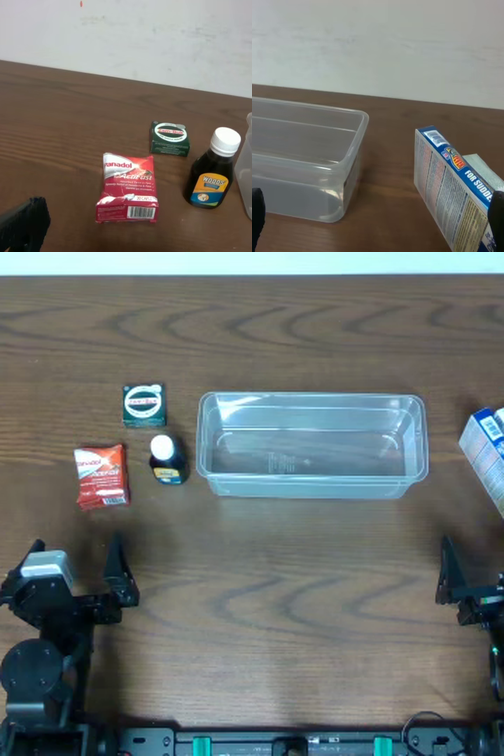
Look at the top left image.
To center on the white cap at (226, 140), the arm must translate right.
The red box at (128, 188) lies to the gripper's left.
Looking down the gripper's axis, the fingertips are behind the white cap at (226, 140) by 5.4 inches.
